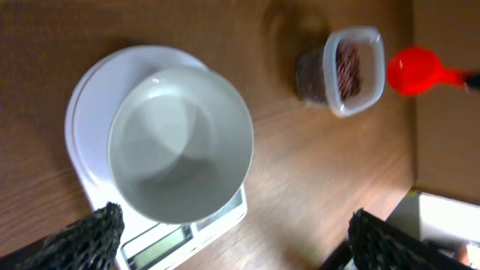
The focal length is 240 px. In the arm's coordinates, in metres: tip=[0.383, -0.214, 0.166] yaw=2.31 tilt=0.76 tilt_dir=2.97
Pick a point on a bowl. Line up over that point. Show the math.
Bowl: pixel (181, 138)
Where the gripper would land: (141, 172)
Offset right in the picture ≈ 0.036 m
Offset up in the picture ≈ 0.028 m
Picture right, in the arm's axes = (cos(yaw), sin(yaw)) = (cos(2.31), sin(2.31)) = (-0.674, 0.739)
Picture up, in the arm's axes = (-sin(yaw), cos(yaw)) = (-0.739, -0.674)
Move = offset right * picture right + offset up * picture up = 0.036 * (-0.674, 0.739) + 0.028 * (-0.739, -0.674) = (-0.045, 0.008) m
Goal = tip + move = (0.383, -0.214) + (-0.045, 0.008) = (0.338, -0.206) m
Length of the move = sqrt((-0.045)^2 + 0.008^2) = 0.046 m
Lined up already (within 0.02 m)? 0.046 >= 0.02, so no
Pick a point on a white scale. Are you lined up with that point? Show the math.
White scale: pixel (159, 244)
Where the gripper would land: (141, 172)
Offset right in the picture ≈ 0.026 m
Offset up in the picture ≈ -0.079 m
Picture right, in the arm's axes = (cos(yaw), sin(yaw)) = (cos(2.31), sin(2.31)) = (-0.674, 0.739)
Picture up, in the arm's axes = (-sin(yaw), cos(yaw)) = (-0.739, -0.674)
Move = offset right * picture right + offset up * picture up = 0.026 * (-0.674, 0.739) + (-0.079) * (-0.739, -0.674) = (0.041, 0.072) m
Goal = tip + move = (0.383, -0.214) + (0.041, 0.072) = (0.424, -0.142) m
Length of the move = sqrt(0.041^2 + 0.072^2) = 0.083 m
Lined up (within 0.02 m)? 0.083 >= 0.02, so no
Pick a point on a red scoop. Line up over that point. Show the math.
Red scoop: pixel (417, 71)
Where the gripper would land: (141, 172)
Offset right in the picture ≈ 0.317 m
Offset up in the picture ≈ 0.117 m
Picture right, in the arm's axes = (cos(yaw), sin(yaw)) = (cos(2.31), sin(2.31)) = (-0.674, 0.739)
Picture up, in the arm's axes = (-sin(yaw), cos(yaw)) = (-0.739, -0.674)
Move = offset right * picture right + offset up * picture up = 0.317 * (-0.674, 0.739) + 0.117 * (-0.739, -0.674) = (-0.300, 0.155) m
Goal = tip + move = (0.383, -0.214) + (-0.300, 0.155) = (0.083, -0.059) m
Length of the move = sqrt((-0.300)^2 + 0.155^2) = 0.338 m
Lined up already (within 0.02 m)? 0.338 >= 0.02, so no
